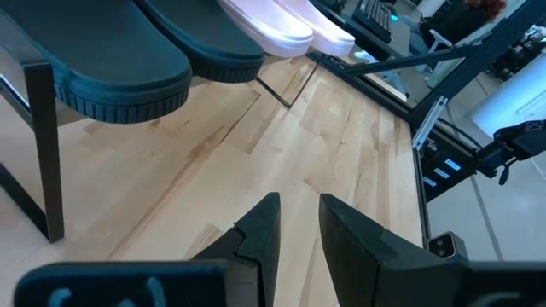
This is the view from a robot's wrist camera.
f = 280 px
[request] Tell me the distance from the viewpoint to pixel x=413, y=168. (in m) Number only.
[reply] 0.629
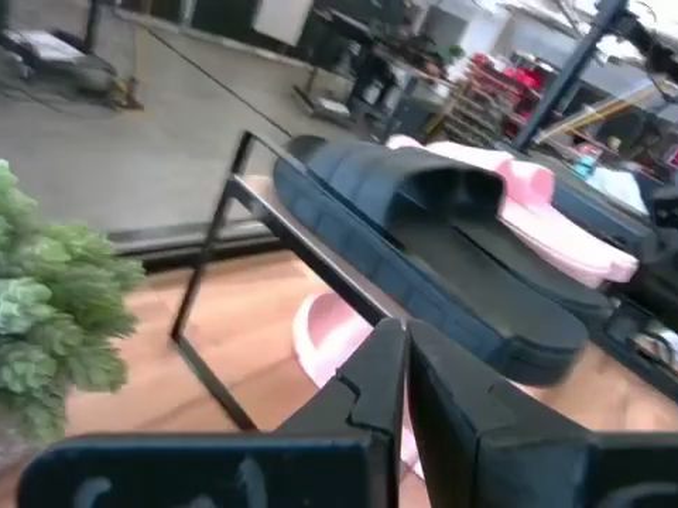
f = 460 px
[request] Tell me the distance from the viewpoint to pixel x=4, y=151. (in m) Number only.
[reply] 2.053
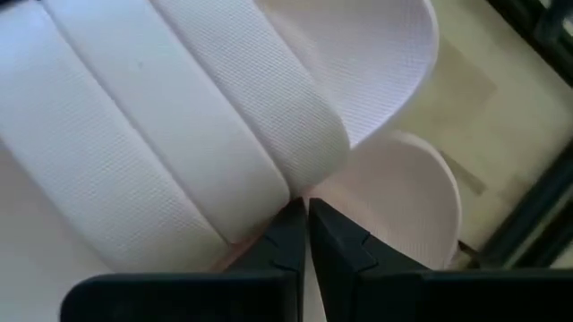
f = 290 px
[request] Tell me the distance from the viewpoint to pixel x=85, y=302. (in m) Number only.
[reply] 0.035
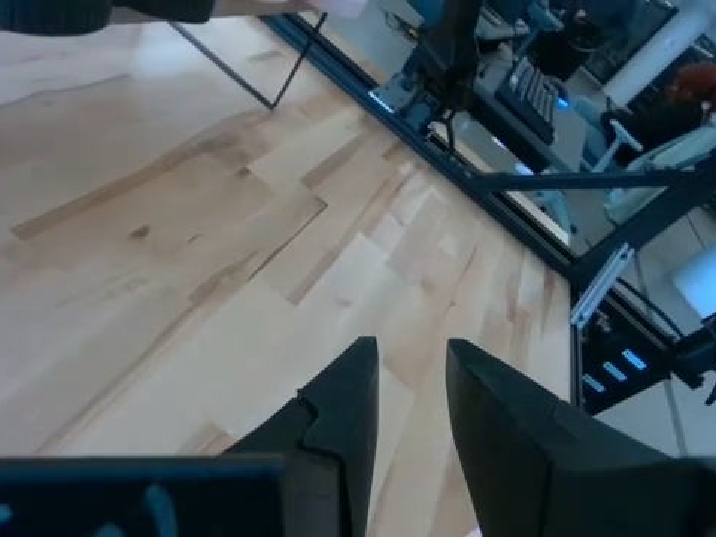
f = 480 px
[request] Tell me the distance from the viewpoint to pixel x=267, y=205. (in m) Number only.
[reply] 0.485
